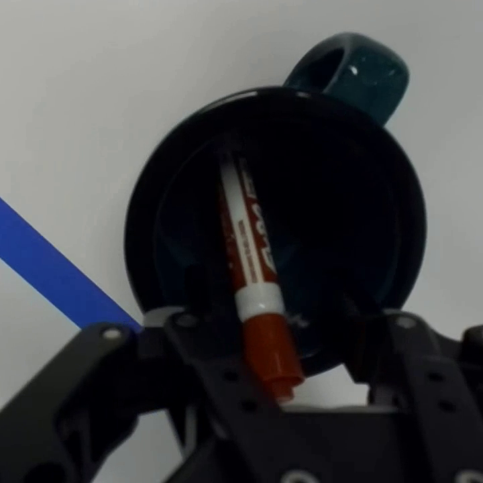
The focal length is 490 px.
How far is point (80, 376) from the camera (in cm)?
10.2
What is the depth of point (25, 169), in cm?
23.7
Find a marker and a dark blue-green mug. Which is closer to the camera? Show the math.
Marker: pixel (268, 343), depth ≈ 16.0 cm
Dark blue-green mug: pixel (337, 183), depth ≈ 18.5 cm
Depths: 16.0 < 18.5
Answer: marker
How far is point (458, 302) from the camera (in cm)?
27.2
